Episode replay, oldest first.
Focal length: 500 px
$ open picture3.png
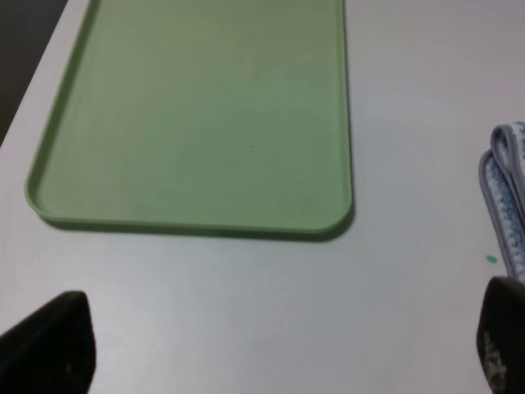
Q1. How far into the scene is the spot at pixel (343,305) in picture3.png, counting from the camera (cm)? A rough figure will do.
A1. ~37 cm.

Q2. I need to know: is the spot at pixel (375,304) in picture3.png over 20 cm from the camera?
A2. Yes.

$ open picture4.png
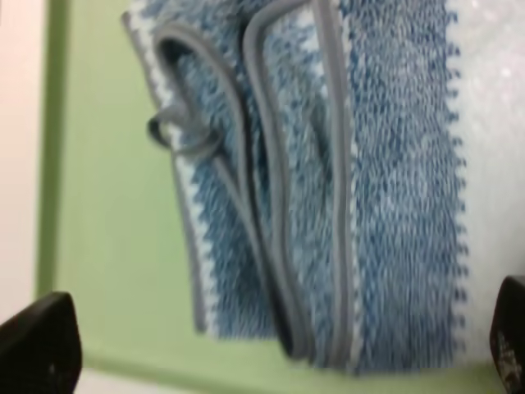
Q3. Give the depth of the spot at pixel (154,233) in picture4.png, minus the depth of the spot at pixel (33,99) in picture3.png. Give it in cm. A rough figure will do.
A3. -20 cm.

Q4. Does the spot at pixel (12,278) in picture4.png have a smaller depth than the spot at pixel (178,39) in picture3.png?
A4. Yes.

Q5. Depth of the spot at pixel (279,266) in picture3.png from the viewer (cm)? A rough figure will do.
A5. ~39 cm.

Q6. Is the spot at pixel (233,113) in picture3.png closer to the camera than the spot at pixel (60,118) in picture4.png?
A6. No.

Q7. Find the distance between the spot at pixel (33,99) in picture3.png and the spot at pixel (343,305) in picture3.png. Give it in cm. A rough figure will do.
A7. ~34 cm.

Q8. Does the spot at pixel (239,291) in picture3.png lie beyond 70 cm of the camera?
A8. No.

